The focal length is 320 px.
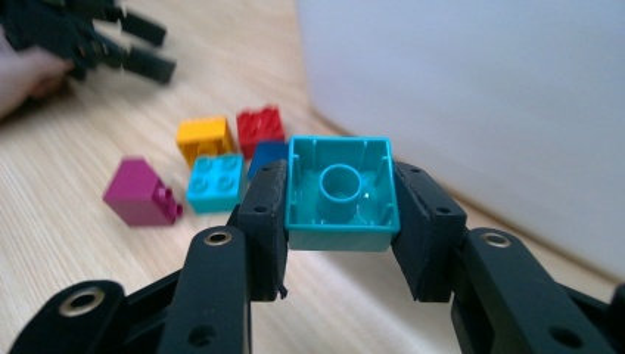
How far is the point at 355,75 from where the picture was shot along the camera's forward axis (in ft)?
0.597

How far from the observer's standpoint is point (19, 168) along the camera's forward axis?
243mm

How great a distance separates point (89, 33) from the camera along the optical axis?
0.790ft

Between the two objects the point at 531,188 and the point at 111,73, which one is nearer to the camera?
the point at 531,188

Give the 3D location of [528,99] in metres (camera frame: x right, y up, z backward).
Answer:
(0.083, 0.030, -0.122)

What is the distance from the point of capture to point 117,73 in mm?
322

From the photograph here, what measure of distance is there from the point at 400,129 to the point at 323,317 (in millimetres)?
110

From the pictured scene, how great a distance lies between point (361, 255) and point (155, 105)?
223 millimetres

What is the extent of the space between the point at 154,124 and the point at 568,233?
11.25 inches

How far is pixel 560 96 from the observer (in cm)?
11.4

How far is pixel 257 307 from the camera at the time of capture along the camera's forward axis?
0.163 meters

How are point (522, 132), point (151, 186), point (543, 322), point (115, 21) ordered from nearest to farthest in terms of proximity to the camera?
point (543, 322), point (522, 132), point (151, 186), point (115, 21)

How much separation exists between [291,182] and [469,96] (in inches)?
3.71

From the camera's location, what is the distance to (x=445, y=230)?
0.241 ft

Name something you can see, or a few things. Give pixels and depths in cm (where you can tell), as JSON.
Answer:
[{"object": "dark blue brick", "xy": [264, 157]}, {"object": "red brick", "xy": [261, 127], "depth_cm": 22.2}, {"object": "light blue brick", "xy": [215, 182], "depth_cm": 19.4}, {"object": "magenta brick", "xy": [140, 193], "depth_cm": 17.7}, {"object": "yellow brick", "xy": [204, 137], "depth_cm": 20.3}]

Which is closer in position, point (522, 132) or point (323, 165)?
point (323, 165)

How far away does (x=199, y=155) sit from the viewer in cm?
21.4

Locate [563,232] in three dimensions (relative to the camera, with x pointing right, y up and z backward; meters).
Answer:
(0.120, -0.027, -0.152)
